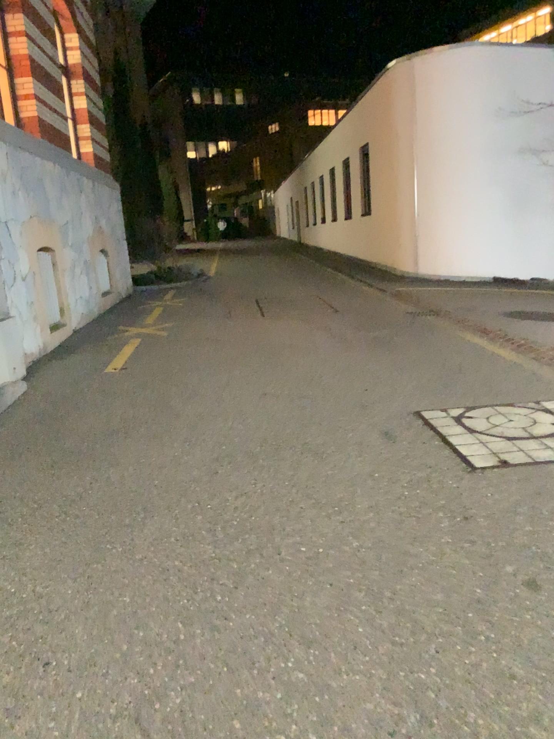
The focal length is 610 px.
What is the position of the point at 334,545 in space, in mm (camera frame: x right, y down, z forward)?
(265, 829, 2750)

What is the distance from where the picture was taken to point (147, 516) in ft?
10.2

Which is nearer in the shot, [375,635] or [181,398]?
[375,635]

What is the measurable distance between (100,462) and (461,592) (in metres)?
2.35

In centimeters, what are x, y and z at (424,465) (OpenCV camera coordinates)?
(86, 60, 354)

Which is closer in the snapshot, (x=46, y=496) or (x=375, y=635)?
(x=375, y=635)

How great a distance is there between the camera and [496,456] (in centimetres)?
358

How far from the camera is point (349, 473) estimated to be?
3479mm

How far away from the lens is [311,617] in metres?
2.27

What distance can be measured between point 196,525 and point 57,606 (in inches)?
30.3

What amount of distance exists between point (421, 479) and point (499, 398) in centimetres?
140

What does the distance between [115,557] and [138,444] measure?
139 cm

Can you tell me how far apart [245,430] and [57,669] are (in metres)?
2.27

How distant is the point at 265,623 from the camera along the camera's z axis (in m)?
2.25

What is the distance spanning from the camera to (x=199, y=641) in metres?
2.17

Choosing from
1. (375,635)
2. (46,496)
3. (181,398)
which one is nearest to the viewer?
(375,635)

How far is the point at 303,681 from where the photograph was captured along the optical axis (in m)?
1.96

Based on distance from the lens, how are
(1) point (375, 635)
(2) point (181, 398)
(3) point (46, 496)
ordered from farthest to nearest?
(2) point (181, 398), (3) point (46, 496), (1) point (375, 635)

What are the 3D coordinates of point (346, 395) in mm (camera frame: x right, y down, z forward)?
(541, 261, 4684)

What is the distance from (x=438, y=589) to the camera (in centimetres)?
239

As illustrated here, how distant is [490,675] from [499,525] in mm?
974

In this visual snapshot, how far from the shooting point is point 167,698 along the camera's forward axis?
191 cm
